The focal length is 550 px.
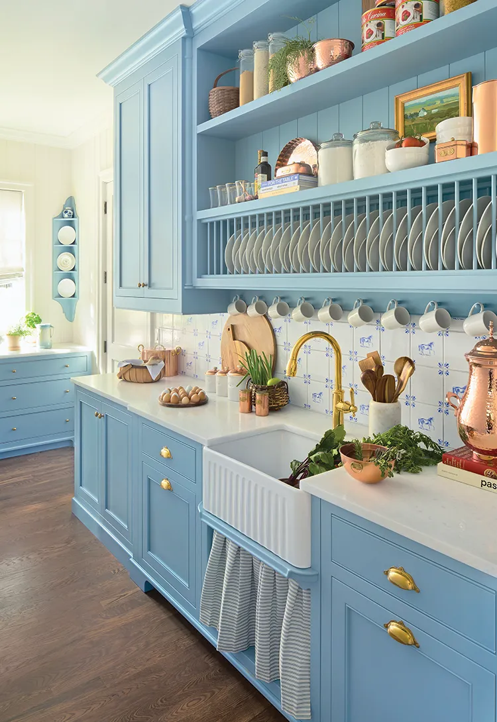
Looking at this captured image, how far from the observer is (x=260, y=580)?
1.73 m

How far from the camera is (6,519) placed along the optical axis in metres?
3.31

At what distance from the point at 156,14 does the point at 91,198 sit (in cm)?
217

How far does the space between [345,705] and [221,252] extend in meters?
1.81

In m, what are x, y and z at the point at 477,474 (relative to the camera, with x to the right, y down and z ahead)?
(0.62, 0.31, 1.50)

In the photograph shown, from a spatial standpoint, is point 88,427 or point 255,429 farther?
point 88,427

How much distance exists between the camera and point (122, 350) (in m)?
4.30

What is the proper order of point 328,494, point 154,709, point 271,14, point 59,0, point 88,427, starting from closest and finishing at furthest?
point 328,494, point 154,709, point 271,14, point 59,0, point 88,427

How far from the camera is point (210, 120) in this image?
255 centimetres

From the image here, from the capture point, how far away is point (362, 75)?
1.86 meters

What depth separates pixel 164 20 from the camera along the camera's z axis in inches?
102

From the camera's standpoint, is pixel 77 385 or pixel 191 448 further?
pixel 77 385

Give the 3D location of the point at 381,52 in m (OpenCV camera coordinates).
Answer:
(0.40, -0.94, 1.68)

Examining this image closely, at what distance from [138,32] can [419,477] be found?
108 inches

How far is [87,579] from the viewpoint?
2.66m

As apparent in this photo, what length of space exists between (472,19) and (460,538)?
4.32 ft

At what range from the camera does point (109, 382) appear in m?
3.16

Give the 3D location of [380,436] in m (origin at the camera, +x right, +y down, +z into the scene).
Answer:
(0.41, 0.23, 1.72)

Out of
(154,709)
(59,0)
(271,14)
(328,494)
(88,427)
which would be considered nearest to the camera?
(328,494)

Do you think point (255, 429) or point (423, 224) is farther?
point (255, 429)

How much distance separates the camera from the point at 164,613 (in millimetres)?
2393

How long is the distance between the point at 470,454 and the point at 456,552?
48 centimetres

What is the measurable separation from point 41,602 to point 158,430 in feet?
3.14
